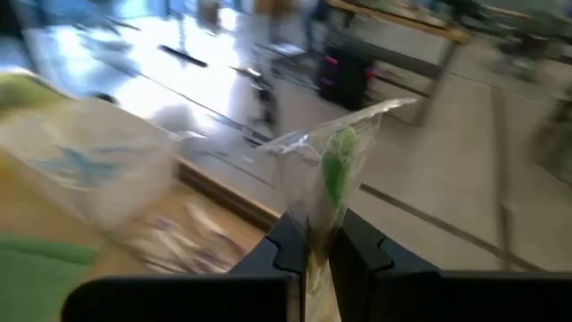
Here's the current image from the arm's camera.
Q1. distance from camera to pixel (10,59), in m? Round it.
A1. That's 2.31 metres.

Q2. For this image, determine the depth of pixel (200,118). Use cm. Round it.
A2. 223 centimetres or so.

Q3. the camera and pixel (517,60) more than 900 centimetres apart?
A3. No.

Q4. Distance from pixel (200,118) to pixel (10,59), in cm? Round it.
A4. Roughly 164 centimetres in a straight line.

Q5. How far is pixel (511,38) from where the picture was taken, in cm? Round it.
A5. Approximately 360 centimetres.

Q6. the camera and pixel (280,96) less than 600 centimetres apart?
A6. Yes.

